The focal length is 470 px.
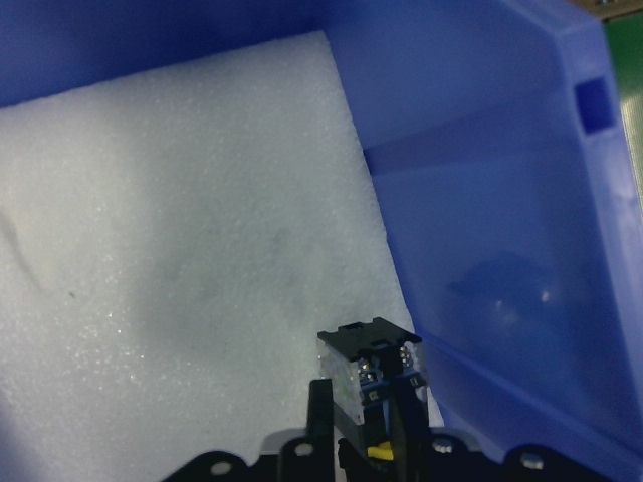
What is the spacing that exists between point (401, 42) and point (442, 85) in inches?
0.89

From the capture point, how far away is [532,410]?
141 millimetres

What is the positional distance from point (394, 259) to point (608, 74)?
11.9cm

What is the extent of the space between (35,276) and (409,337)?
137 mm

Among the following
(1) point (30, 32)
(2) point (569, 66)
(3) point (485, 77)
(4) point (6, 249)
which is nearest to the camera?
(2) point (569, 66)

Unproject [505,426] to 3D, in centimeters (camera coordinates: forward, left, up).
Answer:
(16.0, -6.3, -6.3)

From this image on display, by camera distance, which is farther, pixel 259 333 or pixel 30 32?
pixel 259 333

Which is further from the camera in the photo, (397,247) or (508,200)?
(397,247)

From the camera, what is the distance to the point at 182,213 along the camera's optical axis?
178 mm

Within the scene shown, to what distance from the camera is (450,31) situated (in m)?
0.117

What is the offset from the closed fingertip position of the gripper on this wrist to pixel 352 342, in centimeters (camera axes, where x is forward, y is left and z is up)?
(1.3, 0.2, 2.0)

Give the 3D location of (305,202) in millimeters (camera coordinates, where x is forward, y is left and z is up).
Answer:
(190, 7, 17)

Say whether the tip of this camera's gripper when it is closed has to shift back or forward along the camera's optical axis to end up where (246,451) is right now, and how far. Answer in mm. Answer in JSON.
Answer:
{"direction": "forward", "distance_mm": 29}

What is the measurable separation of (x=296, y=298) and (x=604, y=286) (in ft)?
0.384

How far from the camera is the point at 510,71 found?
103 mm

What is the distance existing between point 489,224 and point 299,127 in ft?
0.297

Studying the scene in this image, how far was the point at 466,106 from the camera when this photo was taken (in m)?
0.122

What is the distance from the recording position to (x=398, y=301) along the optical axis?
0.205 m

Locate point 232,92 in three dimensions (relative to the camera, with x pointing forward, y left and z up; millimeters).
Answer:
(181, 36, 58)

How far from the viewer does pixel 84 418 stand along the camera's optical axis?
0.567ft

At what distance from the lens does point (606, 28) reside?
0.174 meters

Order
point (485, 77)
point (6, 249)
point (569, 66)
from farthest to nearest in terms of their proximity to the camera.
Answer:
point (6, 249) > point (485, 77) > point (569, 66)

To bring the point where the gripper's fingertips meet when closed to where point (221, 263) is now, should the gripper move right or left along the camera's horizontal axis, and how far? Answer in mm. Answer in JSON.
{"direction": "left", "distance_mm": 53}

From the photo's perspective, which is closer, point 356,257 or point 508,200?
point 508,200

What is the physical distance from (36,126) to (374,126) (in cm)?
12.1

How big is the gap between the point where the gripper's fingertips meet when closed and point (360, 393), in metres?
0.006

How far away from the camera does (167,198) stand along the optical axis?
0.176 metres
